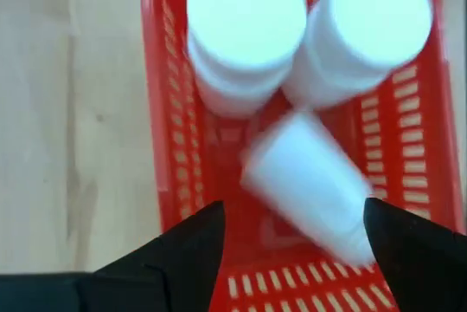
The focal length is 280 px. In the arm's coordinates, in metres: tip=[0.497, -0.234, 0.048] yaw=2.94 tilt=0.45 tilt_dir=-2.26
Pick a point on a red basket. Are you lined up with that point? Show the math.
Red basket: pixel (175, 173)
Spot straight below the gripper: (285, 204)
Offset right in the image ≈ -0.044 m
Offset up in the image ≈ 0.014 m
Image right, in the arm's axes = (cos(yaw), sin(yaw)) = (cos(2.94), sin(2.94)) = (-0.980, 0.200)
Image up, in the arm's axes = (-sin(yaw), cos(yaw)) = (-0.200, -0.980)
Move = offset right × image right + offset up × image up = -0.044 × (-0.980, 0.200) + 0.014 × (-0.200, -0.980) = (0.040, -0.023) m
Goal = tip + move = (0.497, -0.234) + (0.040, -0.023) = (0.537, -0.257) m
Length of the move = √(0.040² + (-0.023)²) = 0.046 m
Lined up (within 0.02 m)? 0.046 ≥ 0.02, so no
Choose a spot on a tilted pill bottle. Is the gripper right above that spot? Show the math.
Tilted pill bottle: pixel (312, 195)
Spot straight below the gripper: (285, 204)
Offset right in the image ≈ 0.010 m
Offset up in the image ≈ 0.004 m
Image right, in the arm's axes = (cos(yaw), sin(yaw)) = (cos(2.94), sin(2.94)) = (-0.980, 0.200)
Image up, in the arm's axes = (-sin(yaw), cos(yaw)) = (-0.200, -0.980)
Move = offset right × image right + offset up × image up = 0.010 × (-0.980, 0.200) + 0.004 × (-0.200, -0.980) = (-0.011, -0.002) m
Goal = tip + move = (0.497, -0.234) + (-0.011, -0.002) = (0.486, -0.236) m
Length of the move = √((-0.011)² + (-0.002)²) = 0.011 m
Lined up (within 0.02 m)? 0.011 < 0.02, so yes
